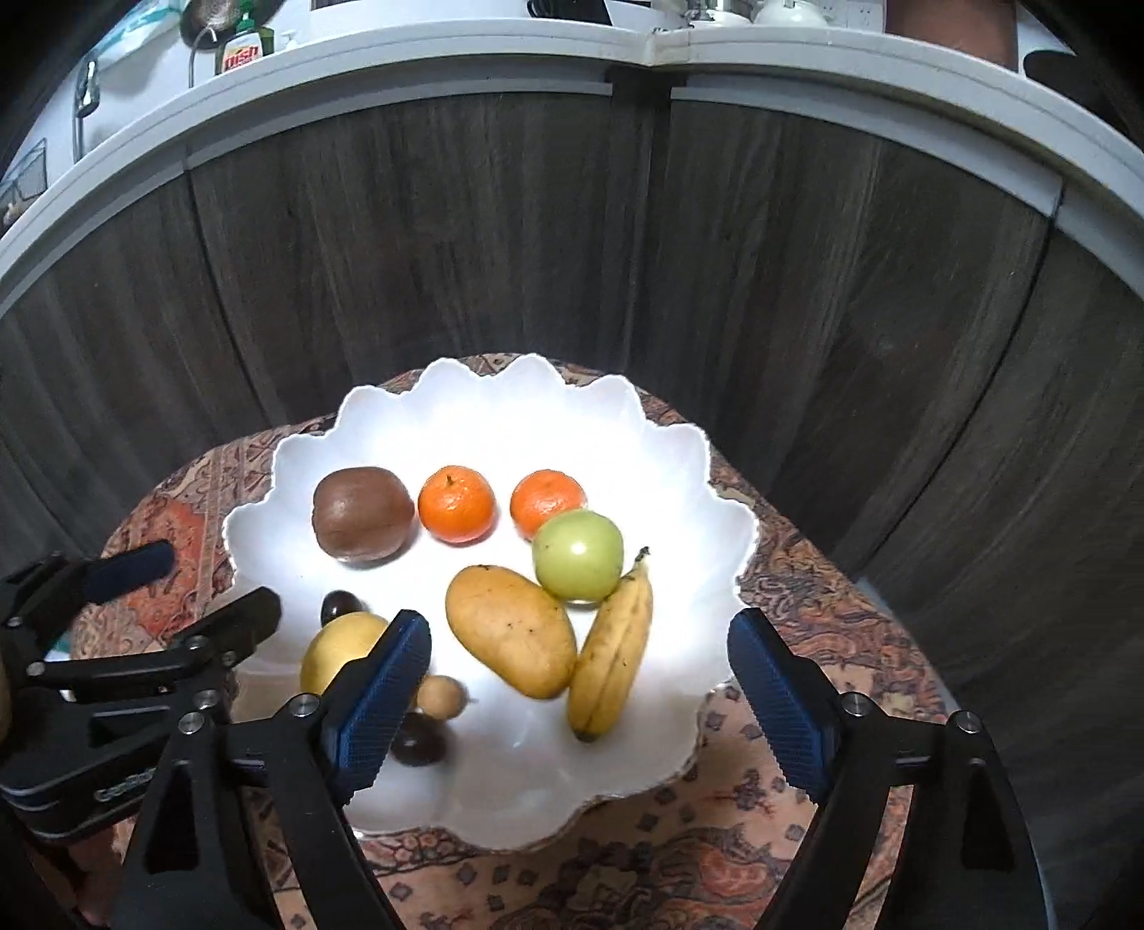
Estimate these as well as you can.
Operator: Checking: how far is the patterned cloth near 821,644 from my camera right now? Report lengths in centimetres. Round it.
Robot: 23
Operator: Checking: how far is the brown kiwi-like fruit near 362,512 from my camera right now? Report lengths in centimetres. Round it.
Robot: 22
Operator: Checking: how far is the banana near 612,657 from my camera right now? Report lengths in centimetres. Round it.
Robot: 19
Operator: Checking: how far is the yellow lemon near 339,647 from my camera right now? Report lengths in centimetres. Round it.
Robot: 16
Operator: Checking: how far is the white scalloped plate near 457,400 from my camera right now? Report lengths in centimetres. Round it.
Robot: 29
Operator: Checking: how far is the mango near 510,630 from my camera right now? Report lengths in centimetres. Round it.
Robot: 19
